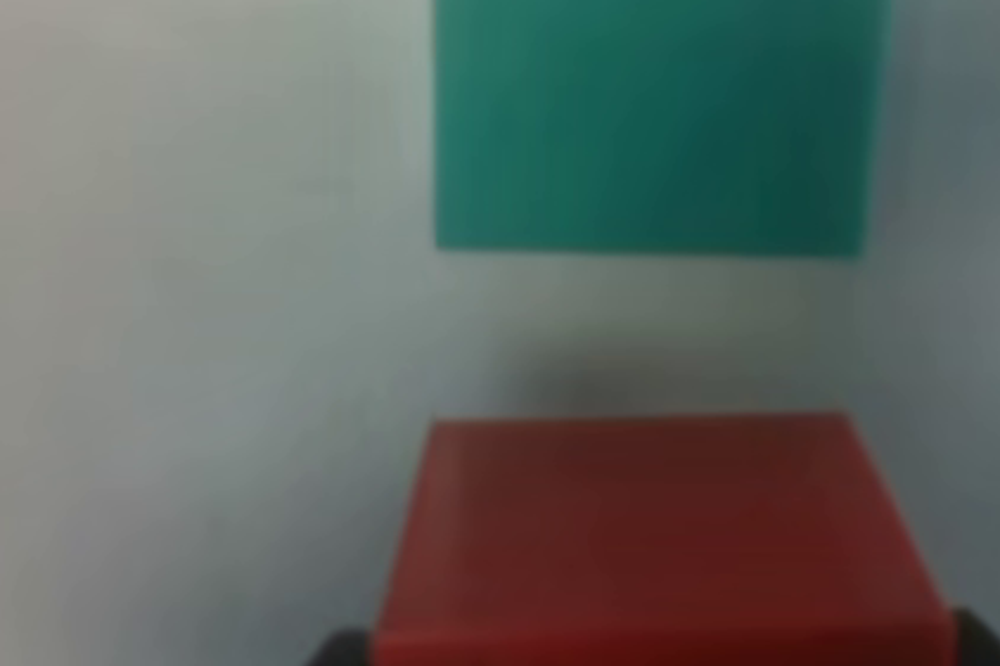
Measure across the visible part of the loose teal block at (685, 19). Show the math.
Physical size ≈ 5.2 cm
Opposite edges: (433, 13), (888, 25)
Size in pixels = √((888 - 433)² + (25 - 13)²) = 455 px
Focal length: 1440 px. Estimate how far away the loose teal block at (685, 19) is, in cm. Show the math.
Distance from the camera = focal length × physical size / size in pixels = 1440 × 5.2 / 455 = 16.5 cm
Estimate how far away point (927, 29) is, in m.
0.167
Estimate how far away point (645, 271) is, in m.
0.171
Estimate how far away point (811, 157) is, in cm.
16.8
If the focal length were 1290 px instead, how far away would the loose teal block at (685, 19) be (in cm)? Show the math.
Distance from the camera = focal length × physical size / size in pixels = 1290 × 5.2 / 455 = 14.7 cm
